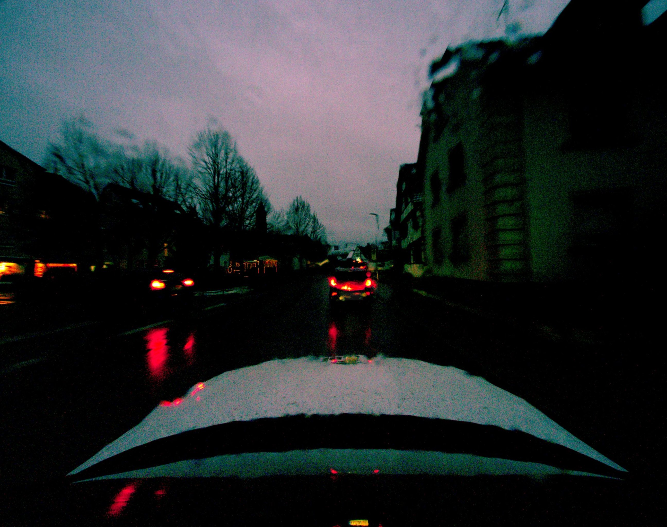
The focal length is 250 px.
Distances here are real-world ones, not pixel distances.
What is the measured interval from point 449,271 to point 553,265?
3875mm

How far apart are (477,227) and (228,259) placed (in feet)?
163

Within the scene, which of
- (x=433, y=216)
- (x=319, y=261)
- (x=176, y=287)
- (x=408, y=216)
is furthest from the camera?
(x=319, y=261)

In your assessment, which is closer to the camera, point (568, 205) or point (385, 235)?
point (568, 205)

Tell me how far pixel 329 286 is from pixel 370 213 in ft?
53.4

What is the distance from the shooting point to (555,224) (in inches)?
250

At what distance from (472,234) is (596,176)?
304 centimetres

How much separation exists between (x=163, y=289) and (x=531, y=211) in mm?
10575

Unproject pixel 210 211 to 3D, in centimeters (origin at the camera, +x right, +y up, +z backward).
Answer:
(-912, 357, -1783)

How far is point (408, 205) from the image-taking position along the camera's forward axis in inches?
729

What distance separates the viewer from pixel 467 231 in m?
8.26

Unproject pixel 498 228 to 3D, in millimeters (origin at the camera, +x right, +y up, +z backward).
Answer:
(4151, 863, -6472)

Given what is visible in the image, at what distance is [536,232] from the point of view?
20.9ft

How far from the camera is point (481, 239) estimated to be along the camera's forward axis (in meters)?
7.37

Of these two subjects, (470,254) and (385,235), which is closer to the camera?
(470,254)

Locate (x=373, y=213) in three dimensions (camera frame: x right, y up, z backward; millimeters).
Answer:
(3343, 4501, -23574)

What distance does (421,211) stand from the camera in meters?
15.4

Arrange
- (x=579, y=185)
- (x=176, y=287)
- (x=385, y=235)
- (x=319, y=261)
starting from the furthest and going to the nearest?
(x=319, y=261) > (x=385, y=235) > (x=176, y=287) > (x=579, y=185)

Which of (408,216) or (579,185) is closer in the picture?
(579,185)

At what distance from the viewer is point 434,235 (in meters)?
12.1

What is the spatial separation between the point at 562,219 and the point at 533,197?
905 mm

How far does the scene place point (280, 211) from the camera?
83.3 feet

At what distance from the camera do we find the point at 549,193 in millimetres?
6362
